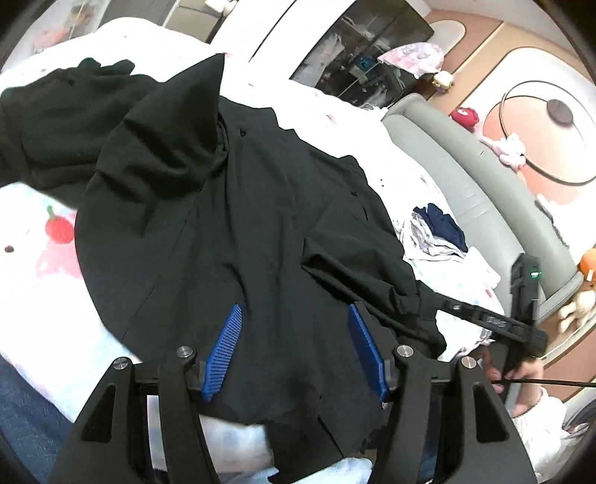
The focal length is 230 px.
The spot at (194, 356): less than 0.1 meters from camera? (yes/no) yes
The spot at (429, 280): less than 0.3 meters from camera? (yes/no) no
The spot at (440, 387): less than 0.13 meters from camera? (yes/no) yes
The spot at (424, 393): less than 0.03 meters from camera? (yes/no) no
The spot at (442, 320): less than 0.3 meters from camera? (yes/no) no
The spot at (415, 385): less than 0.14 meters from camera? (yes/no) yes
